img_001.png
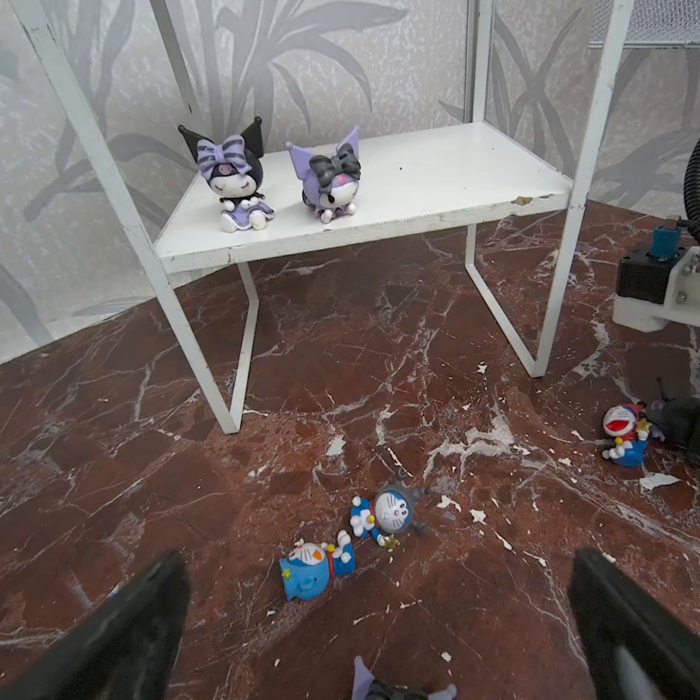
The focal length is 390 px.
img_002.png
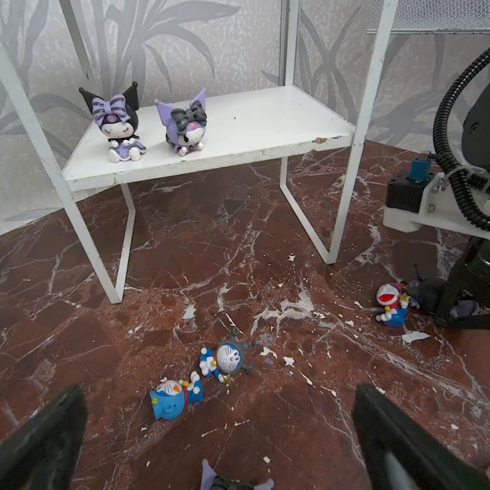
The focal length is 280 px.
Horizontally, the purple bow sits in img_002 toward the left.
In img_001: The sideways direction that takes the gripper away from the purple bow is right.
